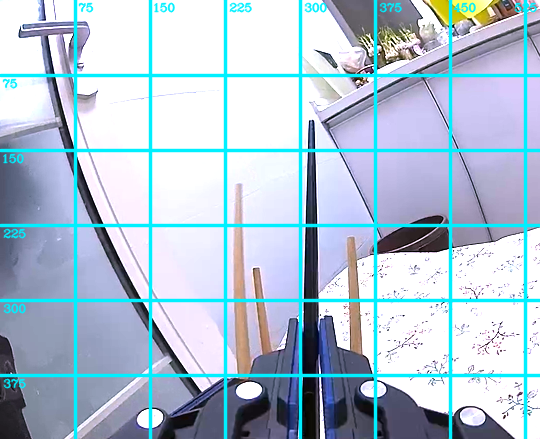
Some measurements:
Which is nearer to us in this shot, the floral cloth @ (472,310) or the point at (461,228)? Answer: the floral cloth @ (472,310)
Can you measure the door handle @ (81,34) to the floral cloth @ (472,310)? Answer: 27.2 inches
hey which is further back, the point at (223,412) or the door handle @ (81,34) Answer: the door handle @ (81,34)
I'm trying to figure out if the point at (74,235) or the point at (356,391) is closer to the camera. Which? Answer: the point at (356,391)
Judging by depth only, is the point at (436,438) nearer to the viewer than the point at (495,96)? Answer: yes
